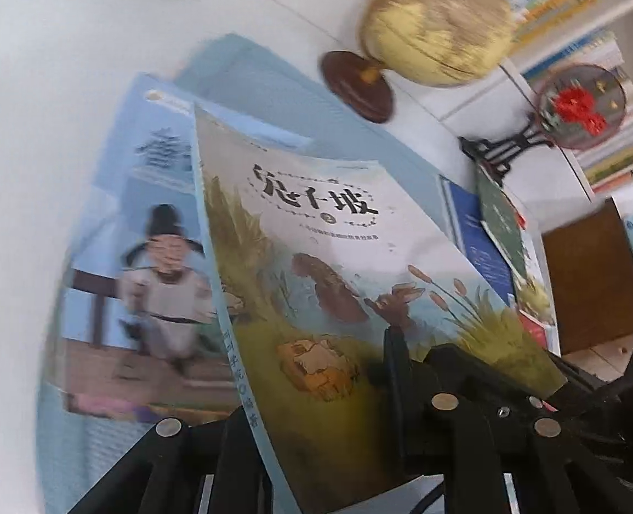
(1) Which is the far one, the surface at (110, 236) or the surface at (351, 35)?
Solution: The surface at (351, 35) is further.
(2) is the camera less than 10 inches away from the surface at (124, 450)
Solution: yes
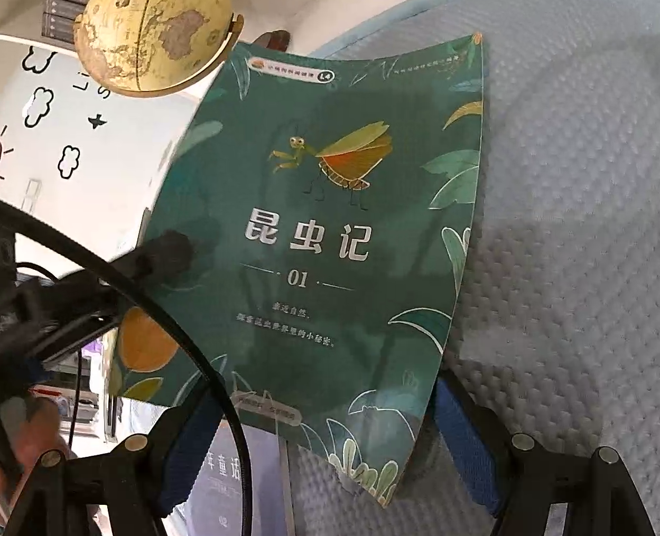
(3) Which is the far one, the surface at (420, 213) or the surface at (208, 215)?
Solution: The surface at (208, 215) is further.
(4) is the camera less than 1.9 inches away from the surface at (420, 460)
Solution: no
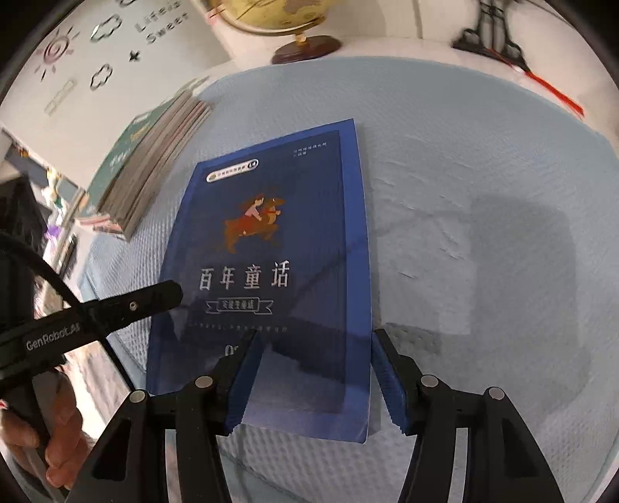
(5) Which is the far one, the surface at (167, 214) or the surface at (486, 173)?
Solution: The surface at (167, 214) is further.
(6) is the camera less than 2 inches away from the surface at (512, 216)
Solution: no
